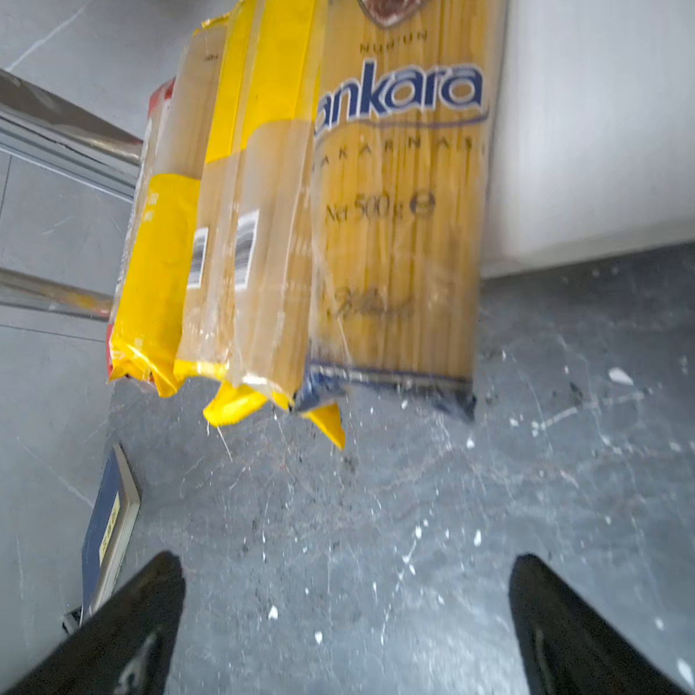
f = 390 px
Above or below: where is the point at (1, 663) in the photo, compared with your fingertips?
Below
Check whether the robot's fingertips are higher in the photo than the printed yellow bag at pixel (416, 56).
No
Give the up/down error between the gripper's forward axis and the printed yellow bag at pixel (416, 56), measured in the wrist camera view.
Up by 11.4cm
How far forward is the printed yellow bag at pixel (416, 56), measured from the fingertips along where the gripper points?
Roughly 12.3cm
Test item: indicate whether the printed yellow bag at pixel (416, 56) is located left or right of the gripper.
Right
